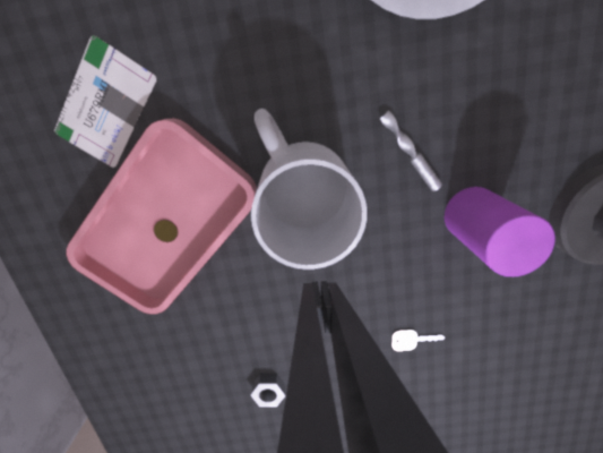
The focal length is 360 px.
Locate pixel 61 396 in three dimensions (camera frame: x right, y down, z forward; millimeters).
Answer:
(-452, 321, 653)

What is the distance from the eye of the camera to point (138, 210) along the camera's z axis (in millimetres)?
323

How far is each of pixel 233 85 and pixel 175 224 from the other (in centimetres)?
13.1

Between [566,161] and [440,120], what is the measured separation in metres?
0.119

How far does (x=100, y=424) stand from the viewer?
0.418 meters

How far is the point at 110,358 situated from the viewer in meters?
0.384

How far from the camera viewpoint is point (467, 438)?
0.440 meters

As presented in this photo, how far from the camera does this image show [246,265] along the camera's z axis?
349 millimetres

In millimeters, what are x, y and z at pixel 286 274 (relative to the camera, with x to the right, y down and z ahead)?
(-15, 48, 353)

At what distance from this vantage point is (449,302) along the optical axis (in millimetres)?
370

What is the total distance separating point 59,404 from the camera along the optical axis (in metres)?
0.644

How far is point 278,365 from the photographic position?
39.3 cm

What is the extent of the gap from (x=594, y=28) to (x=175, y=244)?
14.97 inches

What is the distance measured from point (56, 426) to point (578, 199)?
2.759 feet
